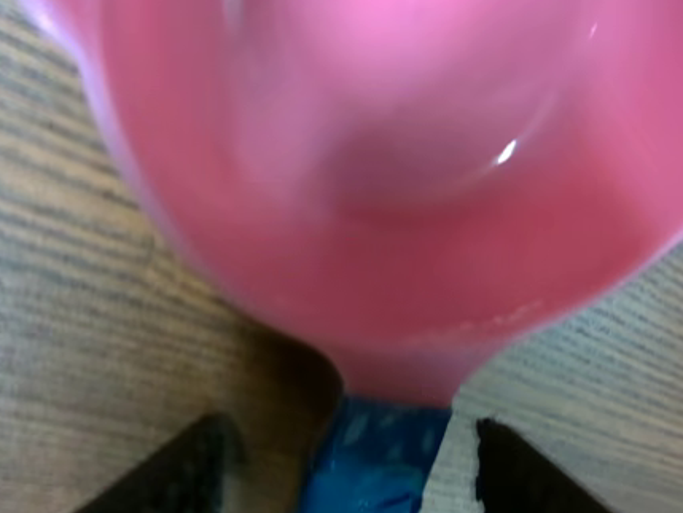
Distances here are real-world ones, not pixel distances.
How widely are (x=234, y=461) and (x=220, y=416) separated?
0.012 meters

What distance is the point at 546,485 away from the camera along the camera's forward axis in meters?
0.068

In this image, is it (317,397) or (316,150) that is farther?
(317,397)

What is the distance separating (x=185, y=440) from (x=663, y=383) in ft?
0.373

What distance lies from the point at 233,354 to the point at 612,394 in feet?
0.298

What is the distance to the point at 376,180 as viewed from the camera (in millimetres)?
83

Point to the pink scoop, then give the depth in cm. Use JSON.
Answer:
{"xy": [438, 152], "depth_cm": 8.3}

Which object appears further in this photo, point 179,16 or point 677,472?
point 677,472

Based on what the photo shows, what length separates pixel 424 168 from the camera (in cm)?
8.3

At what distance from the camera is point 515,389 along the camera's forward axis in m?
0.113

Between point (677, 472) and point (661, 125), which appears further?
point (677, 472)

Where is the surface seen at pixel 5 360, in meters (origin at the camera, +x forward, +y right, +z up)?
(0.083, -0.053, -0.017)

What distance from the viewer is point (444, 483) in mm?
117

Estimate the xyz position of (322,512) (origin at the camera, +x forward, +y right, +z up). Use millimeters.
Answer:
(79, -3, -40)

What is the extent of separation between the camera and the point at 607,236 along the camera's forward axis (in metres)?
0.066

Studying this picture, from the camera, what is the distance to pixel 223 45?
2.77 inches

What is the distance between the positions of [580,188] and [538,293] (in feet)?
0.059

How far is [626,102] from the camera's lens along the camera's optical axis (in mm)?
70
